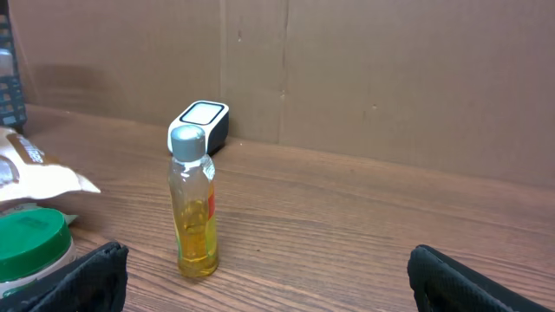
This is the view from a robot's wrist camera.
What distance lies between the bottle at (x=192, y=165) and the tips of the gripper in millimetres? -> 183 millimetres
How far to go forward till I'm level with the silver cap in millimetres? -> 165 millimetres
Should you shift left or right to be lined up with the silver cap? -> left
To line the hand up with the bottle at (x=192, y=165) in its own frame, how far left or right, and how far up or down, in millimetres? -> 77 millimetres to the left and 45 millimetres down
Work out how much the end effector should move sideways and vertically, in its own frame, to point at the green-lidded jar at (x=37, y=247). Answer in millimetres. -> 195 millimetres to the left and 93 millimetres down
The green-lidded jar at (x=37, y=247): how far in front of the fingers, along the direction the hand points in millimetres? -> 103 millimetres
